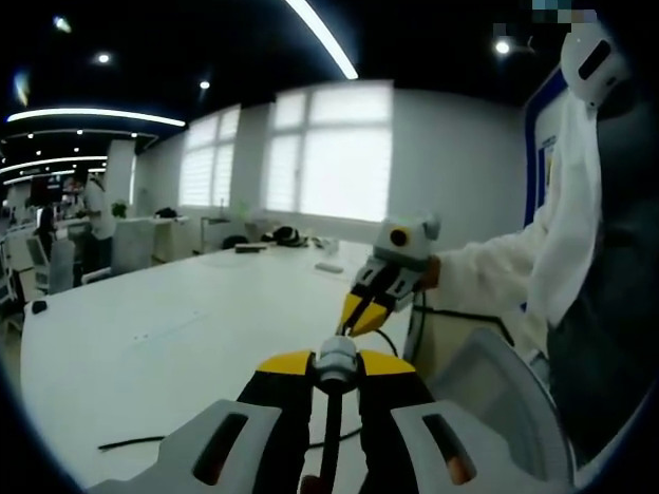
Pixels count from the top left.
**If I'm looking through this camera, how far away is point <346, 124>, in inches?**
94.2 inches

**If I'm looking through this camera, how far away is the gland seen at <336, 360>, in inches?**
3.6 inches

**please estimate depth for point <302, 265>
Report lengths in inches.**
49.3 inches

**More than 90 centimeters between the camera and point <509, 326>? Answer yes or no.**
yes

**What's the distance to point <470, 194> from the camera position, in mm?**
2008 millimeters

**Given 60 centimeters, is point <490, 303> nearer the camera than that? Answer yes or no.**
yes

